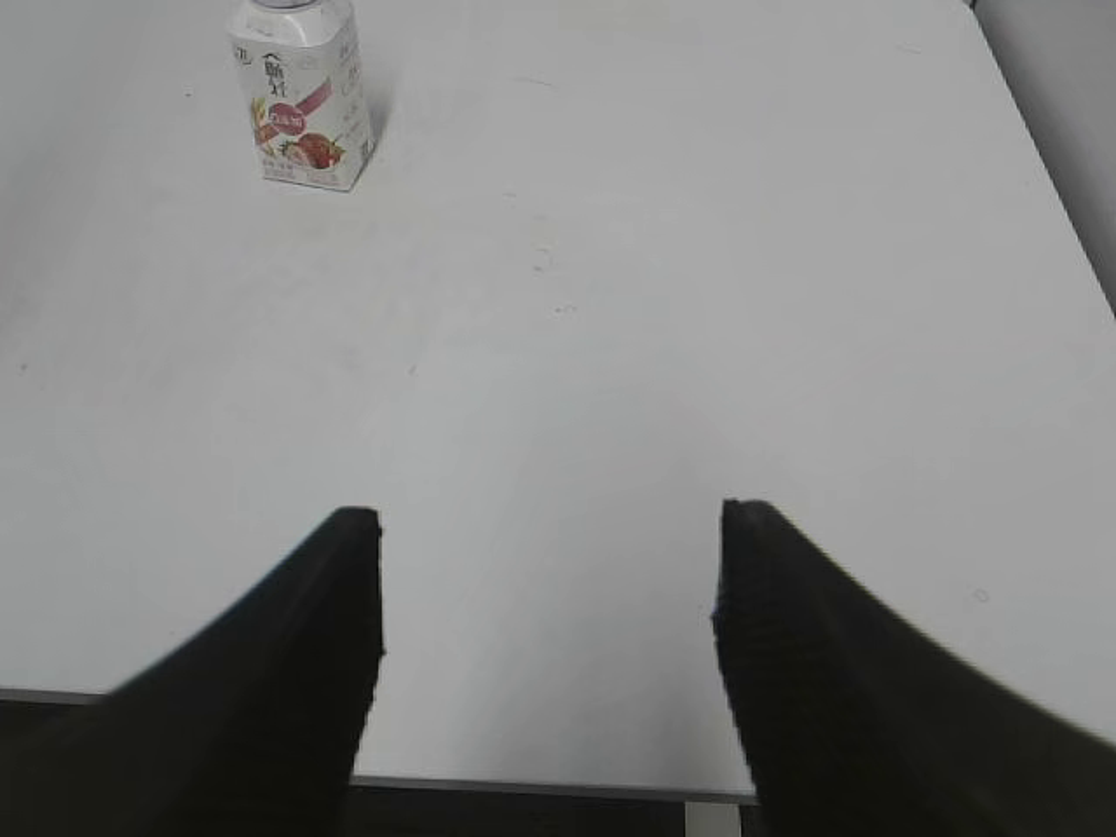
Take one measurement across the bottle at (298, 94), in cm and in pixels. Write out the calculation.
Real span ≈ 6.1 cm
Edge pixels: (248, 103), (364, 84)
Span in the image = √((364 − 248)² + (103 − 84)²) = 118 px
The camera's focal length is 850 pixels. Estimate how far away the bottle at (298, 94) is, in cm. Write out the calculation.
Distance = focal length × real span ÷ span in the image = 850 × 6.1 ÷ 118 = 43.9 cm
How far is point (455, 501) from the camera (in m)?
0.39
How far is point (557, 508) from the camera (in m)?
0.39
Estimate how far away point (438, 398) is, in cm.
42.4
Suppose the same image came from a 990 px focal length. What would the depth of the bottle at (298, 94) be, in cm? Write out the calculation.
Distance = focal length × real span ÷ span in the image = 990 × 6.1 ÷ 118 = 51.2 cm
